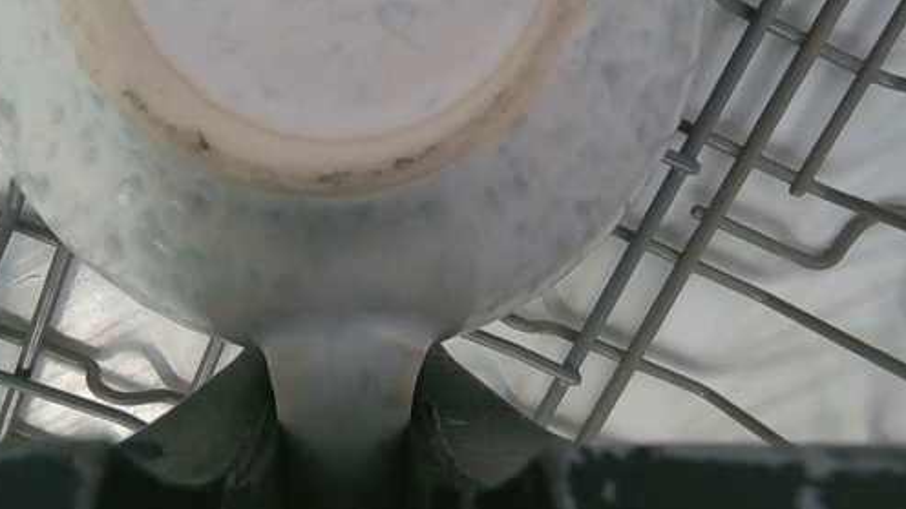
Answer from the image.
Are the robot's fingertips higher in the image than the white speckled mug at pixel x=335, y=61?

no

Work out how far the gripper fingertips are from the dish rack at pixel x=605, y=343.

75 mm

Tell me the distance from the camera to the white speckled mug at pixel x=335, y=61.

79 mm

